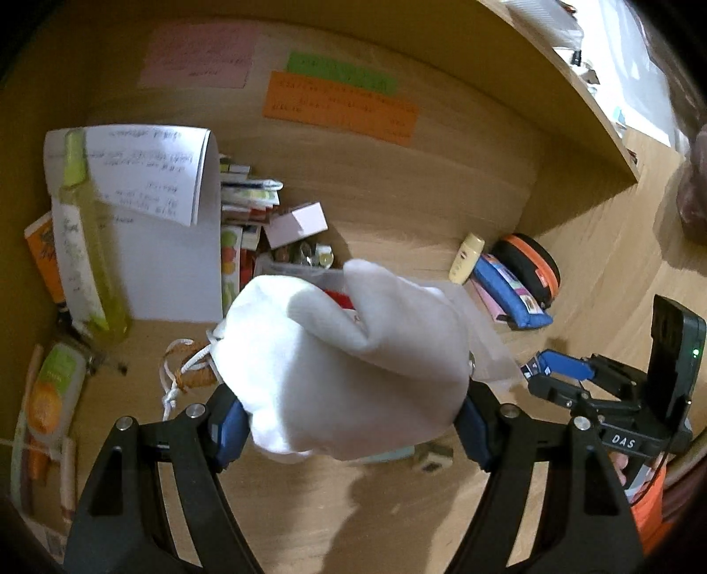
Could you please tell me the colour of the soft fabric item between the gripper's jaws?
The soft fabric item is white.
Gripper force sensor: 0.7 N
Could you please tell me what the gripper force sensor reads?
The gripper force sensor reads 0.7 N.
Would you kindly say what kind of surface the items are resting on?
The items are resting on a light brown wooden surface, like a desk or shelf.
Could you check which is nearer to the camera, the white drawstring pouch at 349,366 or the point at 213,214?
The white drawstring pouch at 349,366
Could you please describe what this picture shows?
A gripper holds a white fabric item in a wooden desk or shelf space, with bottles, papers, small pouches and sticky notes around it and another device marked "DAS" on the right.
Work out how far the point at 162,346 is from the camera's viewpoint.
231 mm
